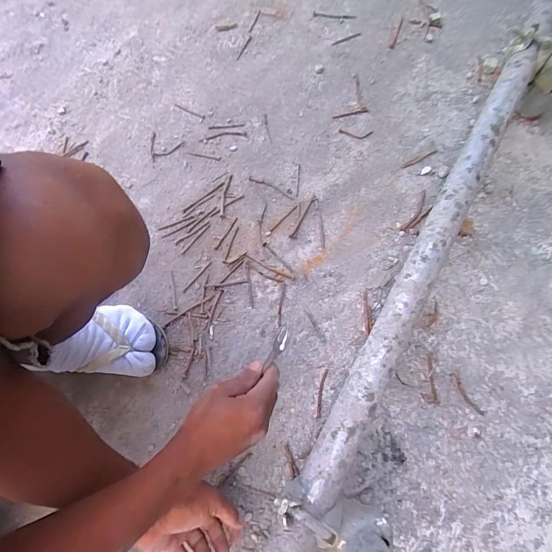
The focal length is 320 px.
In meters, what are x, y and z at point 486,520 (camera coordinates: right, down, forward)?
(0.289, 0.334, 0.440)

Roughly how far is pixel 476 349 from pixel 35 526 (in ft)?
1.895

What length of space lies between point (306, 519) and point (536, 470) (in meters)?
0.355

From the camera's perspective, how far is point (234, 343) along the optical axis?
1.740 ft

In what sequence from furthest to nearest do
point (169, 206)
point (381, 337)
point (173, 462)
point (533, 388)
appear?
point (169, 206), point (533, 388), point (381, 337), point (173, 462)

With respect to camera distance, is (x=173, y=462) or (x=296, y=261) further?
(x=296, y=261)

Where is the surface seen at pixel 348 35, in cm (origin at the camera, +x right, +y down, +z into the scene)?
(17.3, -57.2, 76.5)

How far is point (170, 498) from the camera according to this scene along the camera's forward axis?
0.284m

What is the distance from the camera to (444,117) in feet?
2.207

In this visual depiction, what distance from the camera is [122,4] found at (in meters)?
0.811

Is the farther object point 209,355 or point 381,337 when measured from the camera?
point 209,355

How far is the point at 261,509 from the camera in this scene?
1.491ft

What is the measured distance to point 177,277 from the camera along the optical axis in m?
0.572

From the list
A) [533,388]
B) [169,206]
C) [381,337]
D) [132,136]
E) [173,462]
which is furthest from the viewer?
[132,136]

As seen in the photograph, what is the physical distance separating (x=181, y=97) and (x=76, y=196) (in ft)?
2.031

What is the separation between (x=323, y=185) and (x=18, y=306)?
52.2 cm

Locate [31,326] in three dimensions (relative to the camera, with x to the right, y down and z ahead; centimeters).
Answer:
(-18.1, 3.8, 23.8)

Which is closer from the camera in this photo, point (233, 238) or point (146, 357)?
point (146, 357)

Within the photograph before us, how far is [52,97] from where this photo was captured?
0.722m

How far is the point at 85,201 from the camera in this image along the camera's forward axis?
0.204m

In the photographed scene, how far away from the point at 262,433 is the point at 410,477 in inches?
10.59

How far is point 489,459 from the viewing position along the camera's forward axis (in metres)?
0.464

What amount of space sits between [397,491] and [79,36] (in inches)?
44.40
